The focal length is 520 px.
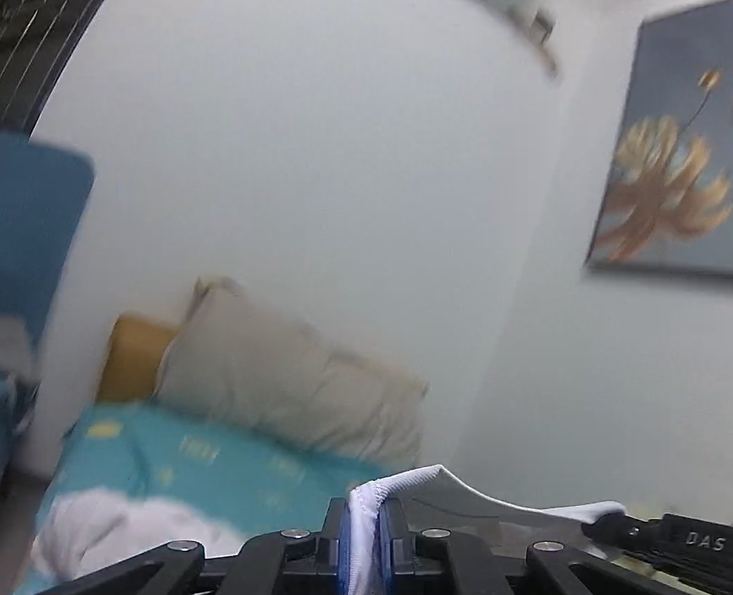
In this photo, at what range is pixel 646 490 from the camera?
3.199 ft

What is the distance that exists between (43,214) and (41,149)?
17.8 cm

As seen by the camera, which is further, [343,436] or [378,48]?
[378,48]

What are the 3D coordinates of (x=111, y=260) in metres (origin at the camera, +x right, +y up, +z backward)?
(-0.658, 0.117, -1.228)

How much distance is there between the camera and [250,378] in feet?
3.805

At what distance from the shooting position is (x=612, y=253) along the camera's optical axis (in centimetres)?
132.7

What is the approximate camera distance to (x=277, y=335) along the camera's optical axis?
1244 millimetres

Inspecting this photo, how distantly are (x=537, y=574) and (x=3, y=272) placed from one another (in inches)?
54.00

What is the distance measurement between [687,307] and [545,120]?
93.2cm

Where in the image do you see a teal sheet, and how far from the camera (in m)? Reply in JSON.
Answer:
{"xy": [194, 459], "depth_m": 0.888}

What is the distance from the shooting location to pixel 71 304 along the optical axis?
46.93 inches

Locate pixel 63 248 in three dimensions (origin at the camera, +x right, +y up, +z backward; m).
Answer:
(-0.769, 0.154, -1.155)

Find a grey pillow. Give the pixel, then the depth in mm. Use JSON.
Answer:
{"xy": [291, 389], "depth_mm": 1186}

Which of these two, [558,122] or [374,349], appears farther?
[558,122]

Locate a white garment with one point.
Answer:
(407, 479)

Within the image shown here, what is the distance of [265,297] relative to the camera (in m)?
1.381

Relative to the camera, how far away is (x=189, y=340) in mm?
1159

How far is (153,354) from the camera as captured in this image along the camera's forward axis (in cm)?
114.7

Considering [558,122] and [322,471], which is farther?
[558,122]

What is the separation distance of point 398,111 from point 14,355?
4.044 ft
